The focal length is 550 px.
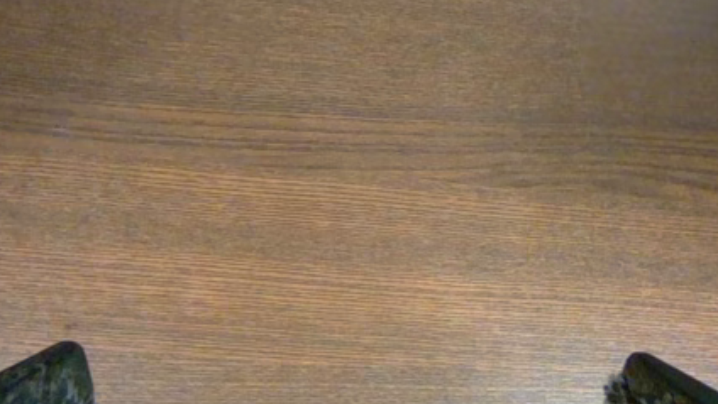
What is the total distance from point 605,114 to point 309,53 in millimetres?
182

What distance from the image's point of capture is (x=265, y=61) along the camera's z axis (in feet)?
1.026

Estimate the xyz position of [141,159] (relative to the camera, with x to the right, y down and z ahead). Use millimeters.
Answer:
(-116, -23, 294)

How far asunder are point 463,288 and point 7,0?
0.981 ft

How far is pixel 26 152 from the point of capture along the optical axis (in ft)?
0.946

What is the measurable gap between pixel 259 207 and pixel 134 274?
72mm

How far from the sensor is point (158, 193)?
0.957 ft

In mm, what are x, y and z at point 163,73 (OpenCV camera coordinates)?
(-109, -72, 305)

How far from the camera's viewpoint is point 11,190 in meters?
0.284

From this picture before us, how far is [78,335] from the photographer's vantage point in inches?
10.78

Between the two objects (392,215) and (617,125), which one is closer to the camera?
(392,215)

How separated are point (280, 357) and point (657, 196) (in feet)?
0.772

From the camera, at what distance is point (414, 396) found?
285 millimetres

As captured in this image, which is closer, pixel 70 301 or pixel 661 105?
pixel 70 301

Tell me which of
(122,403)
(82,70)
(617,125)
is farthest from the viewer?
(617,125)

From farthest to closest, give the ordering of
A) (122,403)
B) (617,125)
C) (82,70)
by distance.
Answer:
(617,125)
(82,70)
(122,403)

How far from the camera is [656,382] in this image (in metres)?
0.086

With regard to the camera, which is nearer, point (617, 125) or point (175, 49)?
point (175, 49)

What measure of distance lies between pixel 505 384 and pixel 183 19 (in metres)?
0.269

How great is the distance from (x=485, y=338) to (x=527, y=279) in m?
0.041

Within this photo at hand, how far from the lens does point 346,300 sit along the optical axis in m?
0.291

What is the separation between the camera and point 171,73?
0.306 metres

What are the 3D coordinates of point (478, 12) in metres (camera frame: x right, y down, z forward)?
(0.074, -0.117, 0.334)
